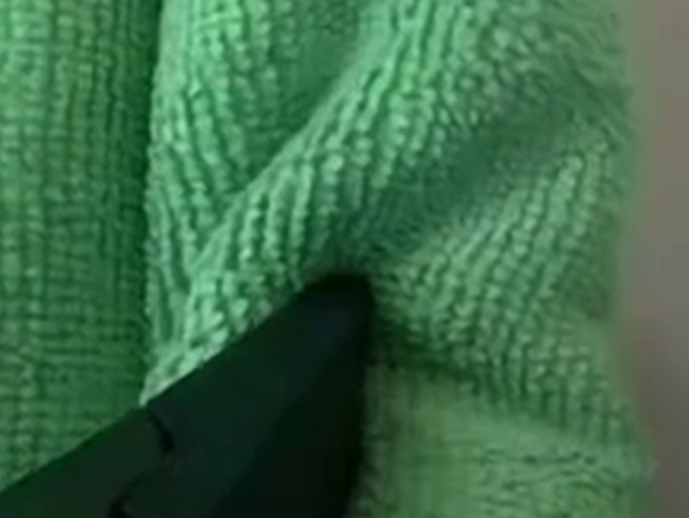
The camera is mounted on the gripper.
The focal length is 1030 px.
**Tell me the distance from the viewpoint to the surface at (474, 185).
A: 0.034m
B: 0.058m
C: 0.099m**
C: 0.099m

**How far apart, point to point, are the surface at (474, 185) and the surface at (554, 484)?
A: 0.029m
B: 0.049m**
A: 0.029m

**Estimate the distance that separates the surface at (274, 211) and the surface at (287, 122).**
0.010m

**From the camera's point of view, is the surface at (519, 106) more than 0.06m away?
A: No
B: Yes**
B: Yes

**camera to the surface at (417, 386) distance pls
A: 0.174m
B: 0.099m**
B: 0.099m

**what depth is the surface at (554, 484) at
A: 0.141m
B: 0.094m**
B: 0.094m

**What's the 3D distance the surface at (496, 475) to the surface at (417, 386)?**
0.011m

**Depth to the surface at (496, 475), please.
A: 0.095m
B: 0.066m
C: 0.032m
D: 0.046m**
A: 0.095m

